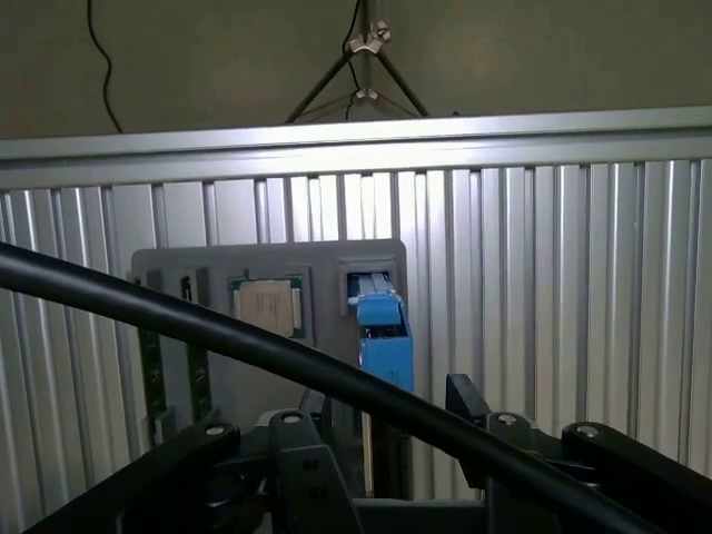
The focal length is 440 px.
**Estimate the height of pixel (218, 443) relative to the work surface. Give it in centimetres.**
It's 24.0 cm up.

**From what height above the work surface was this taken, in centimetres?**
The camera is at 33.1 cm.

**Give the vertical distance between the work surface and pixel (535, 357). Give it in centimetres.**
It's 0.0 cm up.

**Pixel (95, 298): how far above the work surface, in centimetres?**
Its height is 26.6 cm.

